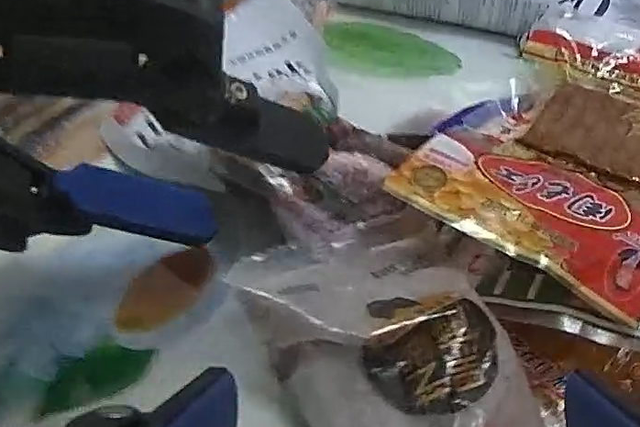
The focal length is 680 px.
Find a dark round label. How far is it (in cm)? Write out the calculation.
Pixel: (434, 359)
Edge pixels: (362, 359), (496, 352)
Apparent span = √((496 − 362)² + (359 − 352)²) = 134 px
Physical span ≈ 3.9 cm
Depth = focal length × physical span ÷ apparent span = 680 × 3.9 ÷ 134 = 19.8 cm
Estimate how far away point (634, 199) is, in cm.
23.8
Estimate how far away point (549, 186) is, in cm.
23.5
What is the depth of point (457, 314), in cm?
20.1
